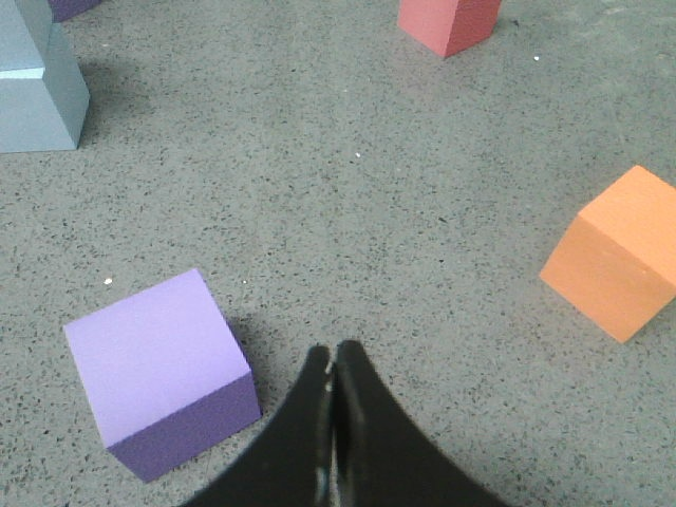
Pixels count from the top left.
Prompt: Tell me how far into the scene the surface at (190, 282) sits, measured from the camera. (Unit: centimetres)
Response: About 24.2 cm.

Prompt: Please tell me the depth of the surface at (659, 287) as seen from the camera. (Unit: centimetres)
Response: About 26.1 cm.

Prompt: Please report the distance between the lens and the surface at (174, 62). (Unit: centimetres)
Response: About 43.3 cm.

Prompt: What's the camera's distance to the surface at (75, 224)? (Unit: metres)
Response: About 0.331 m.

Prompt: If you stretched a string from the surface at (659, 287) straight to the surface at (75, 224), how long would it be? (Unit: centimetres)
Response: About 33.4 cm.

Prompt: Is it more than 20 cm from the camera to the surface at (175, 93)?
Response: Yep.

